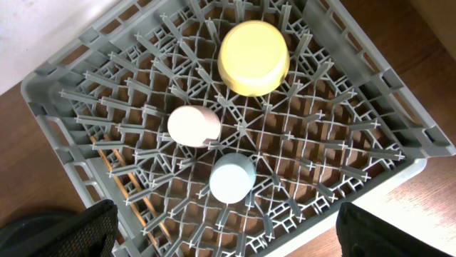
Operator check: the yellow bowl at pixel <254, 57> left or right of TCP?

right

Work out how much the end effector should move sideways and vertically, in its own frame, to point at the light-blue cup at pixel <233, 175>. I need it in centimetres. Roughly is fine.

right 1 and down 13

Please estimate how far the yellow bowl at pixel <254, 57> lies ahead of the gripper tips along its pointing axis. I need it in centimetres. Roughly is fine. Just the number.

29

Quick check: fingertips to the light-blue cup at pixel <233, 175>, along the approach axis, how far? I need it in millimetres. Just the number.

199

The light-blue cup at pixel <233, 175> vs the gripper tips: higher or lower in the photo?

higher

